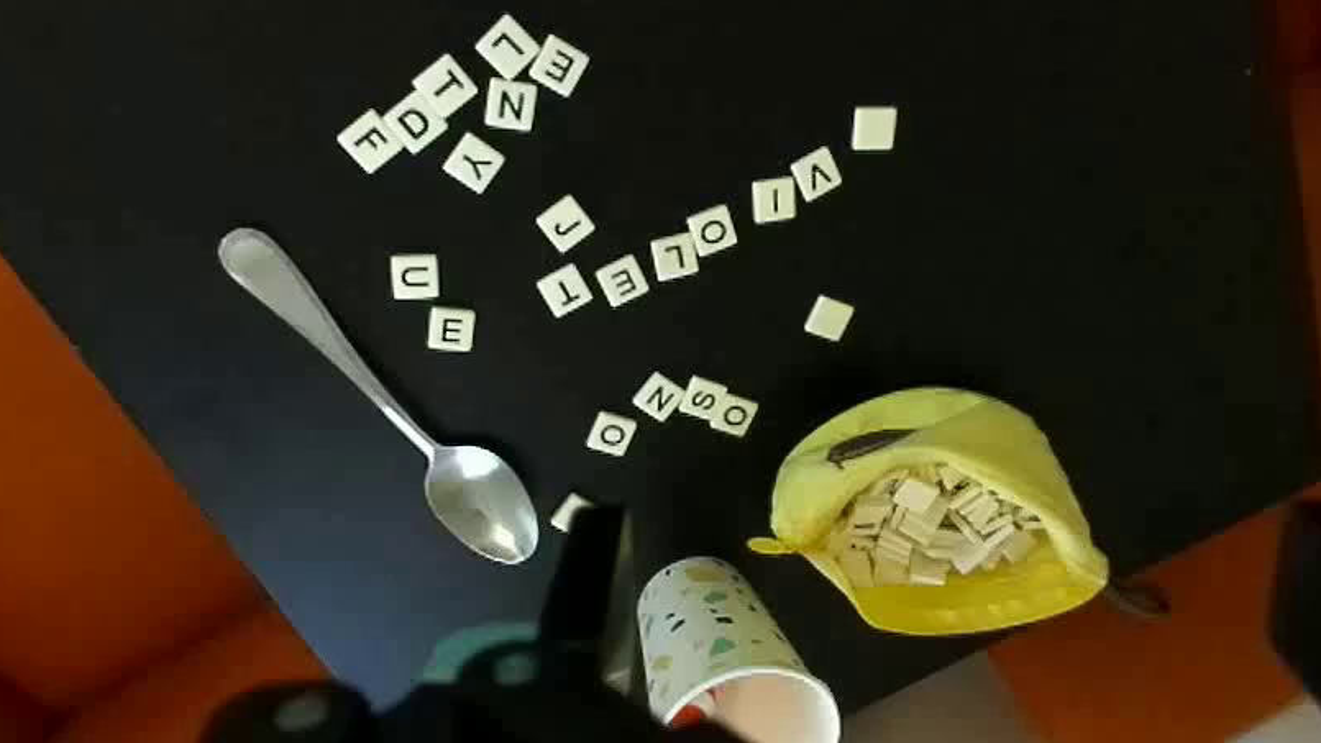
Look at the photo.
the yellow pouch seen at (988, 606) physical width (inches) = 5
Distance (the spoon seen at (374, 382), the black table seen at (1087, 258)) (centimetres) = 35
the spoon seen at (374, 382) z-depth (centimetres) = 54
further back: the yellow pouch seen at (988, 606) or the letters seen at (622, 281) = yellow pouch
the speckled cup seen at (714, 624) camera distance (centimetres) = 56
